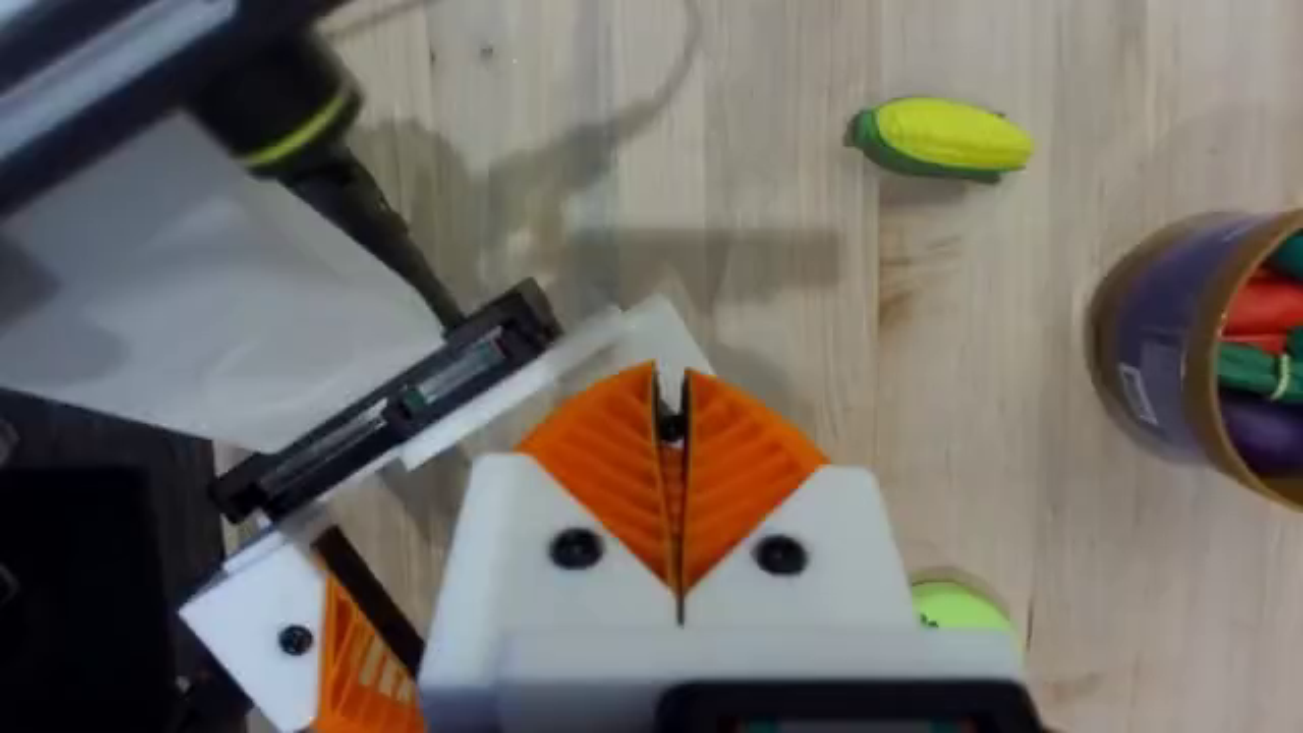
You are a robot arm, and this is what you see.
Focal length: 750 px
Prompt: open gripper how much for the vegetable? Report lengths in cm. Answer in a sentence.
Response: The width of the vegetable is 3.7 cm.

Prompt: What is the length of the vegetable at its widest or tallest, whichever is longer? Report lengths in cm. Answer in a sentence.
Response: The longest visible dimension of the vegetable is 9.1 cm.

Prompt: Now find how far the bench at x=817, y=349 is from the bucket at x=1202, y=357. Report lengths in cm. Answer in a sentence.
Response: The distance separating the bucket and the bench is roughly 17.0 cm.

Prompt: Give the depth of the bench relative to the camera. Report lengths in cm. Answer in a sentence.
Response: The range from the camera to the bench is 40.4 cm.

